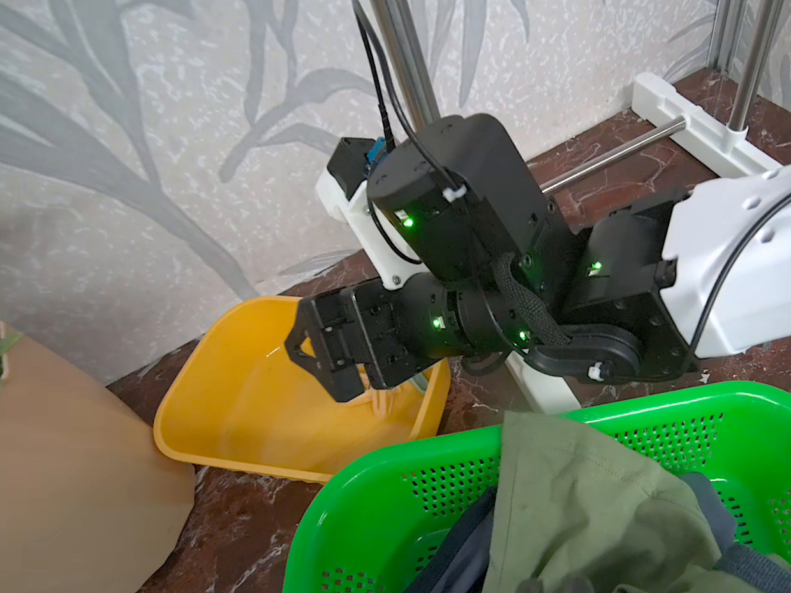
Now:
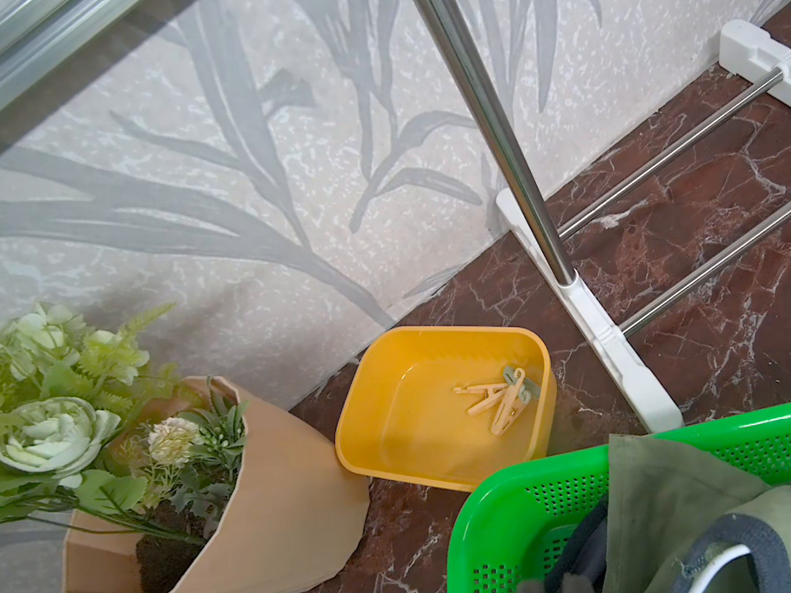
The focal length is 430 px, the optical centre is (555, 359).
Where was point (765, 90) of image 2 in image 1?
[670, 134]
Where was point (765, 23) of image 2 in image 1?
[672, 84]
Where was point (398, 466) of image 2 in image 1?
[239, 457]
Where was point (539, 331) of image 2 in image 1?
hidden
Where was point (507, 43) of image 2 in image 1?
[432, 24]
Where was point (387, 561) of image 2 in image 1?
[206, 580]
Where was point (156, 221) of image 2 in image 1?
out of view
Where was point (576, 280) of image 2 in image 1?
hidden
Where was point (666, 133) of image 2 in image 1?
[582, 157]
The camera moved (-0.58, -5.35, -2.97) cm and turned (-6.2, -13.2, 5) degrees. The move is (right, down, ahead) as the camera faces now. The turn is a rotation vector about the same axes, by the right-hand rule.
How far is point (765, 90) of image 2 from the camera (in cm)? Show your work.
Match in image 1: (670, 134)
Lens distortion: small, but non-square pixels can throw off triangulation
Estimated depth ≈ 54.1 cm
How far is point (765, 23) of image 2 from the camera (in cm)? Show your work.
Match in image 1: (672, 84)
Lens distortion: small, but non-square pixels can throw off triangulation
Estimated depth ≈ 62.3 cm
